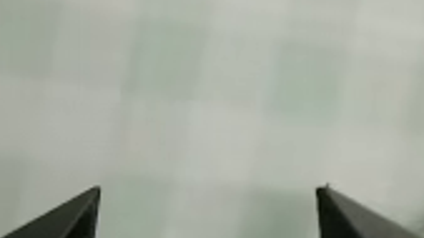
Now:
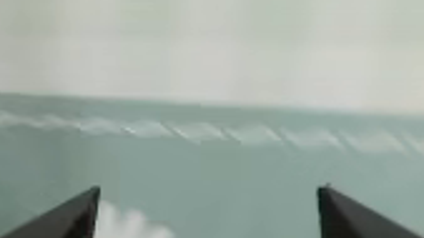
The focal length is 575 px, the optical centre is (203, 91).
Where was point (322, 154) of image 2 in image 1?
out of view
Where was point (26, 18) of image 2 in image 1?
out of view
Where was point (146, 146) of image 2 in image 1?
out of view
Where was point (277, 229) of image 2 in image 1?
out of view
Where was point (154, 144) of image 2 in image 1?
out of view
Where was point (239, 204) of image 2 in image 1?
out of view
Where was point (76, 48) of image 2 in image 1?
out of view
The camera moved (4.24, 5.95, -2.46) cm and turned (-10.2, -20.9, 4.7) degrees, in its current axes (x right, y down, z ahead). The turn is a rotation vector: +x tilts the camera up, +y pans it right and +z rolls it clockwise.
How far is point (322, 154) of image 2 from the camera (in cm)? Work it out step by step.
Match in image 1: out of view, so can't triangulate
Depth by eye ≈ 34.2 cm
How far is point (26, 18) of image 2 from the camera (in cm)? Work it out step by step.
Match in image 1: out of view, so can't triangulate
Depth by eye ≈ 38.2 cm
